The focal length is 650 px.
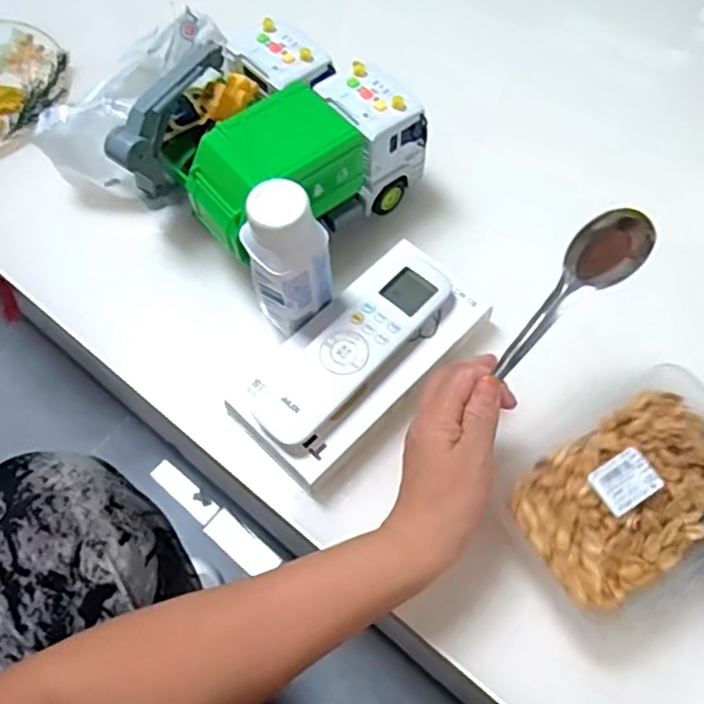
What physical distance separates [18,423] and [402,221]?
2.312 ft

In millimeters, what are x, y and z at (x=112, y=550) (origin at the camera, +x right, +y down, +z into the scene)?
(-151, 125, 409)

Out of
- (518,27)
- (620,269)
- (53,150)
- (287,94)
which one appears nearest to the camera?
(620,269)

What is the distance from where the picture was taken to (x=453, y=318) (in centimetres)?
48.3

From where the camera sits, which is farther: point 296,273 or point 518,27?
point 518,27

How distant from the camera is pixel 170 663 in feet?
0.988

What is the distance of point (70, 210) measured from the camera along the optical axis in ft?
1.920

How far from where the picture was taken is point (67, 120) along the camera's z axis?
536 millimetres

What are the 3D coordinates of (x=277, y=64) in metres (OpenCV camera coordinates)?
(-0.059, -0.228, 0.515)

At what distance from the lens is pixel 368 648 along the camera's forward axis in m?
0.776

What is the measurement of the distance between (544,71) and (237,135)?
89.5cm

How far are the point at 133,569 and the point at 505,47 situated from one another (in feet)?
3.602

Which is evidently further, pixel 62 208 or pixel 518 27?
pixel 518 27

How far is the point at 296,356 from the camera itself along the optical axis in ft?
1.501

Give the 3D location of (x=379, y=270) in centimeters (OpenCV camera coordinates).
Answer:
(2.1, -6.3, 49.6)

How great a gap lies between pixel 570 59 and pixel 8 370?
1.073 metres

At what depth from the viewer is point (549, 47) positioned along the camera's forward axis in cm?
114.8

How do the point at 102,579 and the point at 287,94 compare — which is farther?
the point at 287,94

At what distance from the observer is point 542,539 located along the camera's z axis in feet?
1.312

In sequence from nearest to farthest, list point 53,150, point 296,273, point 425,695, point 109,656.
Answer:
point 109,656 → point 296,273 → point 53,150 → point 425,695

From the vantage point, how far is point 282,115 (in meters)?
0.475

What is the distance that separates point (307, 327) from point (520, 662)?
0.875 ft

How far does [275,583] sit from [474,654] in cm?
15.7
